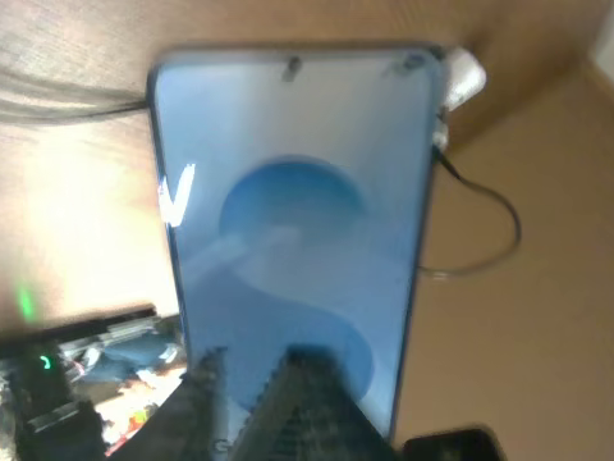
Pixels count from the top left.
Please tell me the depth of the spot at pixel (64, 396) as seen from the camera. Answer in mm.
Roughly 453 mm
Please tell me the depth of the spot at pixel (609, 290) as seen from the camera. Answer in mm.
Roughly 693 mm
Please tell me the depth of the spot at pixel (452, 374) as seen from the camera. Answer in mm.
Roughly 777 mm
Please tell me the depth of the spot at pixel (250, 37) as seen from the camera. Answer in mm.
Roughly 238 mm
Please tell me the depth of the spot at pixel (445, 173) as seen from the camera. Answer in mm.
Roughly 810 mm
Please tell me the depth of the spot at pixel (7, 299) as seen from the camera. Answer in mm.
Roughly 351 mm
